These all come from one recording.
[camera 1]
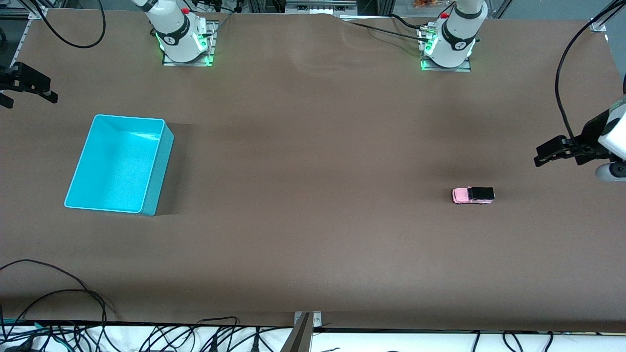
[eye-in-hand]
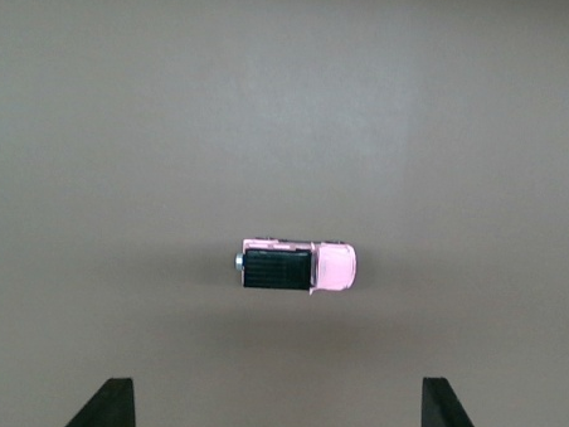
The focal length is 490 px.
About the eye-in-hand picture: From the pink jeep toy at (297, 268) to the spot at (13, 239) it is 33.2 cm.
